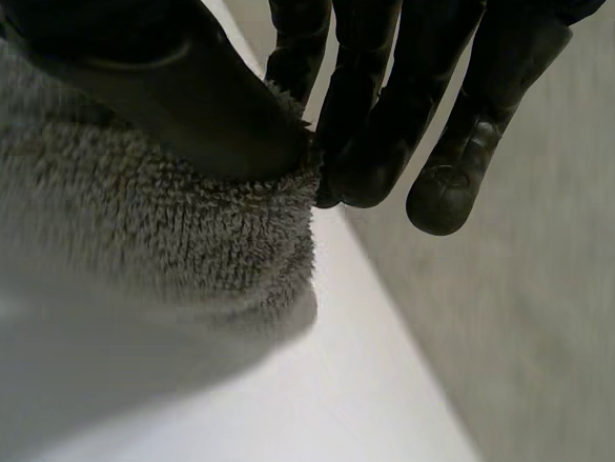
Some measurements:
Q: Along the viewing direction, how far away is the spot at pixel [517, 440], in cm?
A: Somewhere near 56cm.
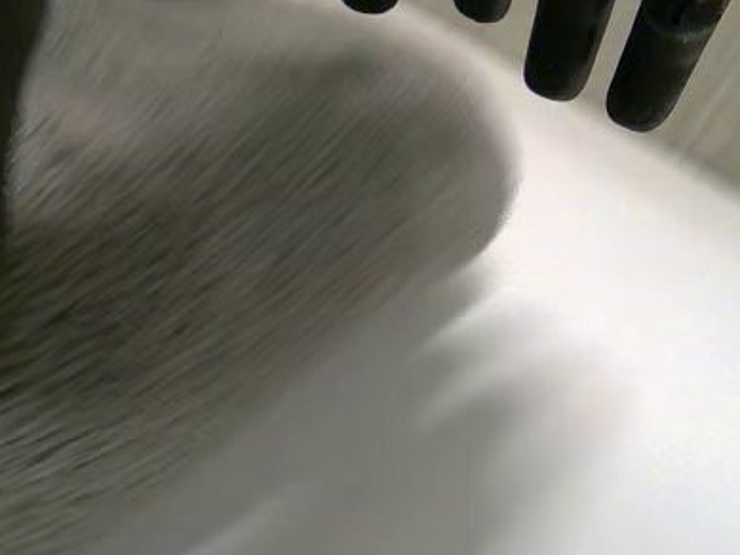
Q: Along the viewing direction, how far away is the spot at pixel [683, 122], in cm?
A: Somewhere near 61cm.
